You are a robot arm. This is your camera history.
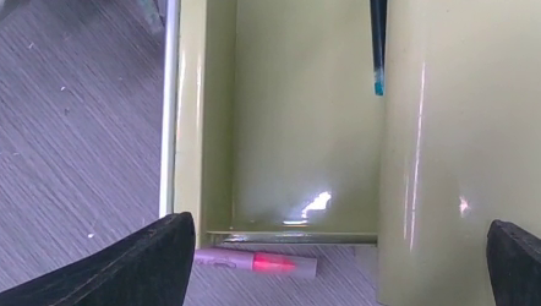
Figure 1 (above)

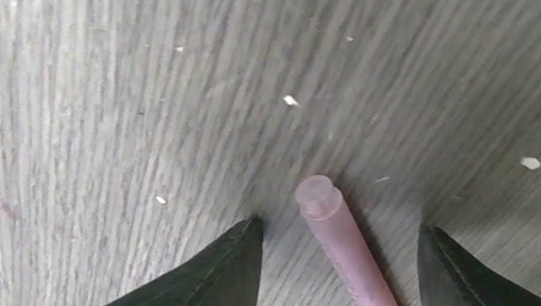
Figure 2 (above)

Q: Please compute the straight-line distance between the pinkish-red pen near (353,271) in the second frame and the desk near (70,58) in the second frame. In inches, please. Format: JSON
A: {"result_in": 3.5}
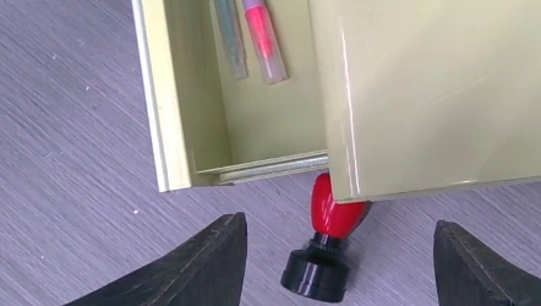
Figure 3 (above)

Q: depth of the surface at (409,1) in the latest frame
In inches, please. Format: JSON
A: {"result_in": 6.5}
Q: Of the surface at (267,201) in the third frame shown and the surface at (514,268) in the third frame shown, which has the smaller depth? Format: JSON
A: {"result": "surface at (514,268) in the third frame shown"}
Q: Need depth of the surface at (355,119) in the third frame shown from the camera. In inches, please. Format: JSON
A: {"result_in": 6.8}
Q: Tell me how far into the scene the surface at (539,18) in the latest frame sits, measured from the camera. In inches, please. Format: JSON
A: {"result_in": 5.9}
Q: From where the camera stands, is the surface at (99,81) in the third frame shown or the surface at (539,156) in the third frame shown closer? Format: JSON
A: {"result": "surface at (539,156) in the third frame shown"}
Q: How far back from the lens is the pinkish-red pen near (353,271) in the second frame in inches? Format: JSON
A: {"result_in": 5.8}
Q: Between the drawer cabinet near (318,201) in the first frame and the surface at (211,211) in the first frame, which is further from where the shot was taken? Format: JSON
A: {"result": "drawer cabinet near (318,201) in the first frame"}
